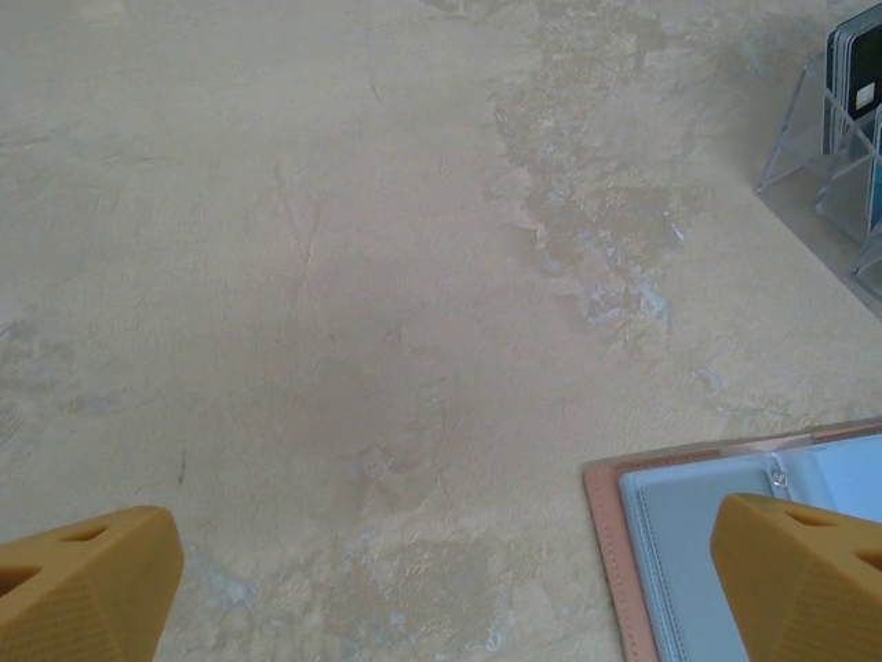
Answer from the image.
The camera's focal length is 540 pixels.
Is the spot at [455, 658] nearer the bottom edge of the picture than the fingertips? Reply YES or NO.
YES.
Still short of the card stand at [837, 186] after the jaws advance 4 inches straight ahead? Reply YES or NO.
YES.
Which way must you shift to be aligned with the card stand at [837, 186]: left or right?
Right.
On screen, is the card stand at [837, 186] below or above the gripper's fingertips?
Above.
